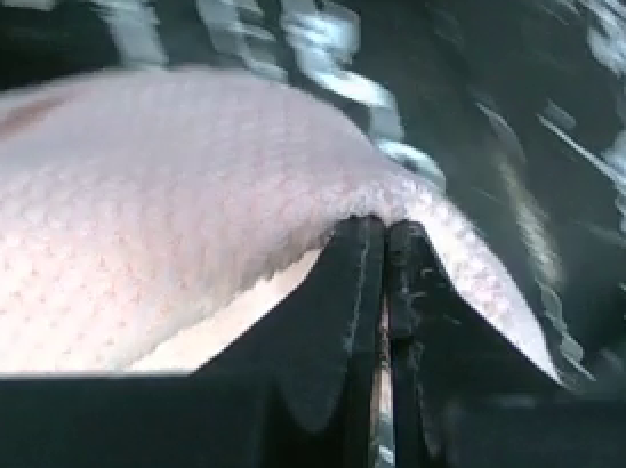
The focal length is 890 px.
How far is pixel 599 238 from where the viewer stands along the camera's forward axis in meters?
0.431

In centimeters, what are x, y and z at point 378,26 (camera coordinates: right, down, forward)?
(2.9, -9.3, 39.0)

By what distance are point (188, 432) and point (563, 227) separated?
1.347ft

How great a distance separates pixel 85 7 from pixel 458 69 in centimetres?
16.4

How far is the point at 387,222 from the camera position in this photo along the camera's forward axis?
0.482 ft

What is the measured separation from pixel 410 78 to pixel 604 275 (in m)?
0.140

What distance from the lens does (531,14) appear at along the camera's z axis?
407mm

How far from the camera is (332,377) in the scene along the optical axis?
0.268ft

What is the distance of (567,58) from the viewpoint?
41.4cm

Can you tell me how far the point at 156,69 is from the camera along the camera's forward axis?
14.61 inches

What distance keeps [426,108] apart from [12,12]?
178 mm

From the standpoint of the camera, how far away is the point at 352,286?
10.8 centimetres

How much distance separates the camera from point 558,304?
430 mm

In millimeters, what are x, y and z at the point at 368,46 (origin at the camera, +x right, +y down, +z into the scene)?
(25, -83, 390)

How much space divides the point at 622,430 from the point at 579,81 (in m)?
0.410

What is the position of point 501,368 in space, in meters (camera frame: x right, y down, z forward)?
(0.018, 0.012, 0.084)

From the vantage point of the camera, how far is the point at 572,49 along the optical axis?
41.4 cm
